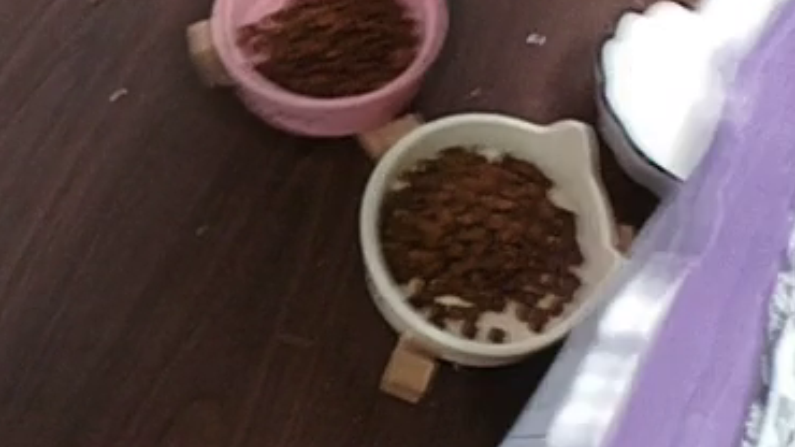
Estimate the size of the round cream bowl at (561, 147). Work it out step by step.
True span ≈ 13.0 cm
Edges: (460, 114), (515, 362)
Span in pixels = sqrt((515 - 460)^2 + (362 - 114)^2) = 254 px
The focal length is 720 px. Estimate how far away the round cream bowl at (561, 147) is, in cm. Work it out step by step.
Depth = focal length * true span / span in pixels = 720 * 13.0 / 254 = 36.9 cm
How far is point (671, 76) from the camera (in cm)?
41.0
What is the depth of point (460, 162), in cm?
37.7
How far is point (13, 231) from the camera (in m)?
0.416
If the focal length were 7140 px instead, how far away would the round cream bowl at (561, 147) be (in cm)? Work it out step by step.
Depth = focal length * true span / span in pixels = 7140 * 13.0 / 254 = 365.4 cm
